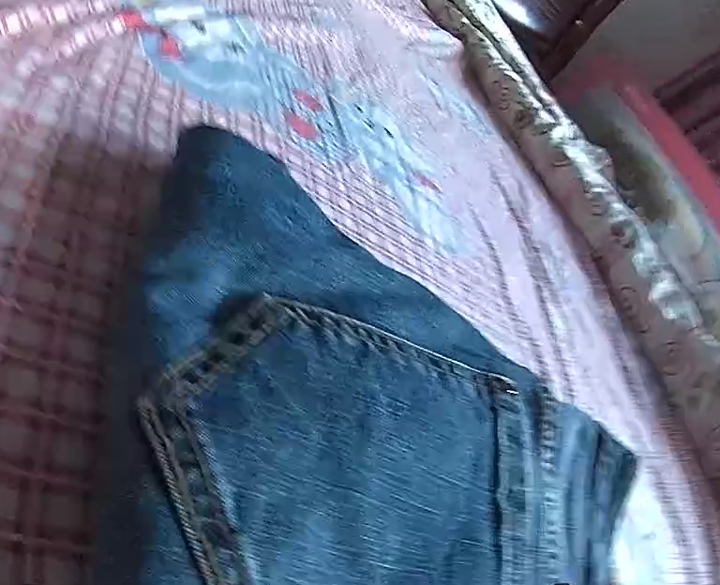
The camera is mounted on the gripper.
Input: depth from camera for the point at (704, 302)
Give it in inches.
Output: About 56.0 inches.
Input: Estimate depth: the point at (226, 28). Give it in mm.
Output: About 358 millimetres.
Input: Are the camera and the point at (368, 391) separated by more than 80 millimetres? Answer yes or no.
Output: Yes.
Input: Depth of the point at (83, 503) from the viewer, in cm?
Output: About 11.8 centimetres.
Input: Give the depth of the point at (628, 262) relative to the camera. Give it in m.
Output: About 0.828 metres.
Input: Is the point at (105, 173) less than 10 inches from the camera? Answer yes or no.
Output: Yes.
